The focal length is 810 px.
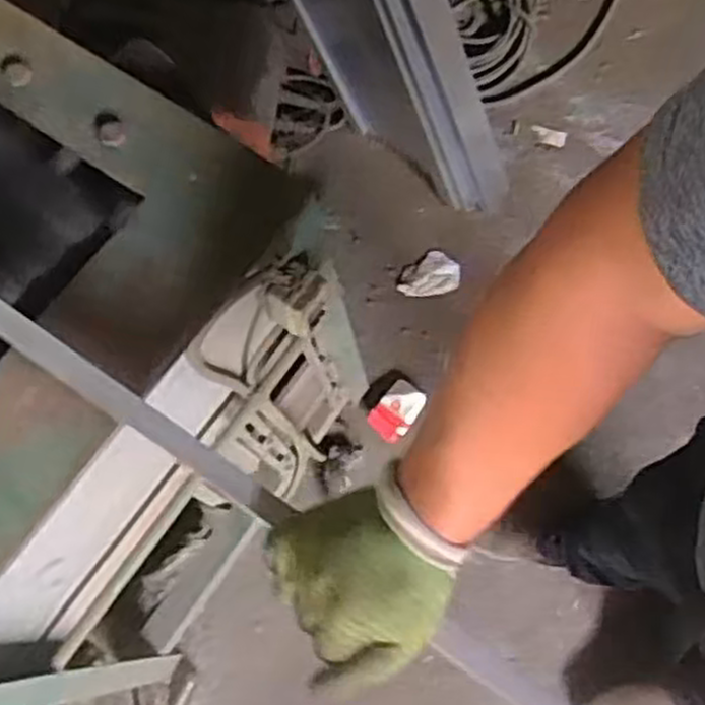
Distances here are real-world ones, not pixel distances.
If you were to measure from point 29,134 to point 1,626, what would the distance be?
509 millimetres

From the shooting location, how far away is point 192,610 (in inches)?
52.49

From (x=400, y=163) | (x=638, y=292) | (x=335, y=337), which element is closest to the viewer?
(x=638, y=292)

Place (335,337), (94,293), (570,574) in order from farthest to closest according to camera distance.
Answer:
1. (570,574)
2. (335,337)
3. (94,293)

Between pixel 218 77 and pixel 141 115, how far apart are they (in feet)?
2.558

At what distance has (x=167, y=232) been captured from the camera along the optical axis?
2.582ft

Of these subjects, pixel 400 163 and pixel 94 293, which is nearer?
pixel 94 293

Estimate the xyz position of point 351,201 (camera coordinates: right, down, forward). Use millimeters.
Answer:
(0, -294, 1562)

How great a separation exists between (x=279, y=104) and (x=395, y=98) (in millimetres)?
233

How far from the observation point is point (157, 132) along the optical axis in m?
0.805

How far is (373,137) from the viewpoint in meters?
1.608

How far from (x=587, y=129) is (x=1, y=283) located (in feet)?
3.922

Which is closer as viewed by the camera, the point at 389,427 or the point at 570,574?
the point at 570,574

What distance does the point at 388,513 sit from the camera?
57.3 centimetres

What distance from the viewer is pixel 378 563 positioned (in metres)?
0.554

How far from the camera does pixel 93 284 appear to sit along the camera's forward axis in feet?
2.605

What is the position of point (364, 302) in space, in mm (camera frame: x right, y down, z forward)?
(23, -95, 1510)

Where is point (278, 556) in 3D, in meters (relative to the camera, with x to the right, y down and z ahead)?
(-0.050, 0.142, 0.594)

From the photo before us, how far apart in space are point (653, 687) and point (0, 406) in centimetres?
103.9

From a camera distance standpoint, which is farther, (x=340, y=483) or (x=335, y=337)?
(x=340, y=483)

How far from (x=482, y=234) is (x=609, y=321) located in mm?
1190

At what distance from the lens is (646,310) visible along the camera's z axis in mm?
387

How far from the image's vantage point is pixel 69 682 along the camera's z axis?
0.969 m
